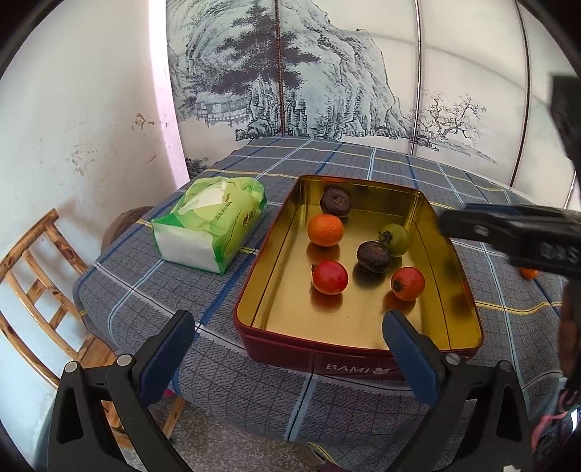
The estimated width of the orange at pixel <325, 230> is 3.9 cm.
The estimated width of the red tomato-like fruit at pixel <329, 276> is 3.1 cm.
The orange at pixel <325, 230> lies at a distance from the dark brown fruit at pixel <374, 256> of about 5.7 cm.
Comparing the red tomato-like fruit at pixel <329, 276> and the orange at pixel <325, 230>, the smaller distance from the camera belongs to the red tomato-like fruit.
